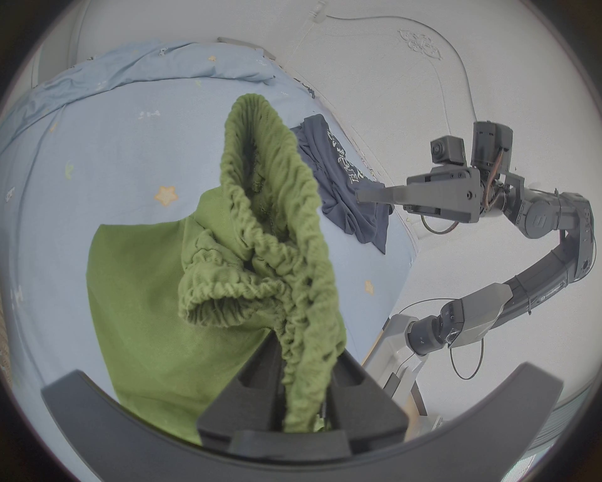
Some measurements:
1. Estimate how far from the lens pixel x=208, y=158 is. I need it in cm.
25.8 centimeters
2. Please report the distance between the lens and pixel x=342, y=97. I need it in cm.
61.9 centimeters
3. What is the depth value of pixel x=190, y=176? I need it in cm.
23.0 centimeters
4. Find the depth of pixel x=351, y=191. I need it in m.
0.449 meters
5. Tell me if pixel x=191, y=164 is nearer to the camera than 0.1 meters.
no
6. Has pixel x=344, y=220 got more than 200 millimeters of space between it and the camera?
yes
